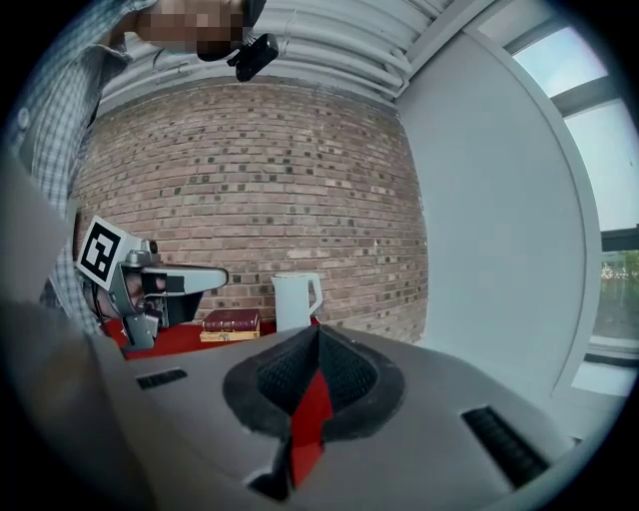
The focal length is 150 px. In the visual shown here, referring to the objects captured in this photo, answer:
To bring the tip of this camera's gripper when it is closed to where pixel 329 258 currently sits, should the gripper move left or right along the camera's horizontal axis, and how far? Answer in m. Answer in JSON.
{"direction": "right", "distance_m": 0.066}

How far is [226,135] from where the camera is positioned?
665 mm

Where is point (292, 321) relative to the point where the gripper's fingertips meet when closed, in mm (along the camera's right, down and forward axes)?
(-105, 229, 477)

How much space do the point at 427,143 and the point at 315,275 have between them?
135.7 cm

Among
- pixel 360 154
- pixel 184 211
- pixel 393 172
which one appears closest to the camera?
pixel 184 211

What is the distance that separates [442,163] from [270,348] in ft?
4.582

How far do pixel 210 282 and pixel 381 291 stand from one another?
0.939 m

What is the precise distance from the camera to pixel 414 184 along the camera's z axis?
3.419 feet

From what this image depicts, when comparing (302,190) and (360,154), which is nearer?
(302,190)

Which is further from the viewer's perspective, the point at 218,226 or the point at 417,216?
the point at 417,216

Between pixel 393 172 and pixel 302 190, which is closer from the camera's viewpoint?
pixel 302 190

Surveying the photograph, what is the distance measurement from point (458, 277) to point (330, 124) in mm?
1368

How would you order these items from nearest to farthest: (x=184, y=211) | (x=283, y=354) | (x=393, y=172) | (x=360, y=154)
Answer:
(x=283, y=354) → (x=184, y=211) → (x=360, y=154) → (x=393, y=172)

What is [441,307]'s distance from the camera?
90.9 centimetres

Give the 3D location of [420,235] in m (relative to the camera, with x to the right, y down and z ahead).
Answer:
(0.782, -0.141, 1.029)

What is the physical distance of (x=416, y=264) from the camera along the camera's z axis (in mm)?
1004

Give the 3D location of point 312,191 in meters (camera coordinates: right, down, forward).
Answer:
(-0.040, -0.346, 0.800)

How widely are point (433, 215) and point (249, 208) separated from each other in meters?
1.259

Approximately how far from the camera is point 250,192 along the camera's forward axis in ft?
2.318

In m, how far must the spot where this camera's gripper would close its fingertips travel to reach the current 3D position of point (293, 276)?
0.501

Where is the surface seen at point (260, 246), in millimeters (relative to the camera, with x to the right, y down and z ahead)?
(-292, -36, 715)

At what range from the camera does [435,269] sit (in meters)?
0.977

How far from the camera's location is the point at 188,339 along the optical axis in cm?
45.1

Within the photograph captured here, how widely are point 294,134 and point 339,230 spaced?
0.663 meters

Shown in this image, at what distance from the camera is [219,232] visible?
2.162 ft

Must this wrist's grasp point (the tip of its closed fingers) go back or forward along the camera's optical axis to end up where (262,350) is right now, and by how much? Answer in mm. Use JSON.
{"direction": "back", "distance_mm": 41}

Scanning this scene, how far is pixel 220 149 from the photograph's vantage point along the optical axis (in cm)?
65.8
